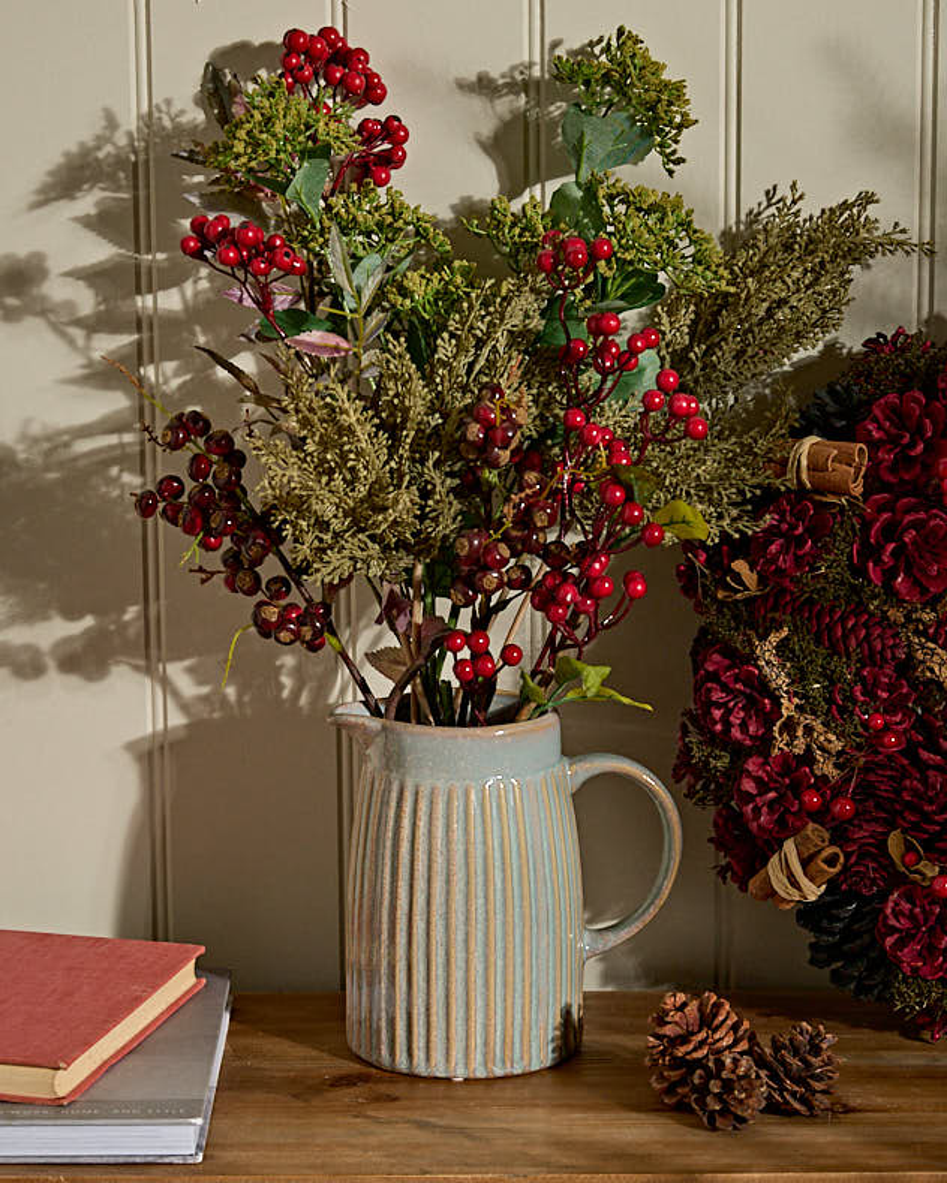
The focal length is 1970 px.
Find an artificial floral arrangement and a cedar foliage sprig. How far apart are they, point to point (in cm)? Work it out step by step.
Artificial floral arrangement: at (477, 375), depth ≈ 99.9 cm
Cedar foliage sprig: at (387, 445), depth ≈ 98.2 cm
Gap in the image plane ≈ 5.8 cm
Depth gap = 99.9 - 98.2 = 1.7 cm
Total distance = √(gap in the image plane² + depth gap²) = √(5.8² + 1.7²) = 6.0 cm
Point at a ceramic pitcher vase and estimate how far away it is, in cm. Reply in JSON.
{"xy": [475, 896], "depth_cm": 102.5}
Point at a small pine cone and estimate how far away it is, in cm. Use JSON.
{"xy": [694, 1029], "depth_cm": 101.0}
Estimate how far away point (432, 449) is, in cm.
99.4
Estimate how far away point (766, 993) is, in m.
1.18
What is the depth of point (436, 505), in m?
0.99
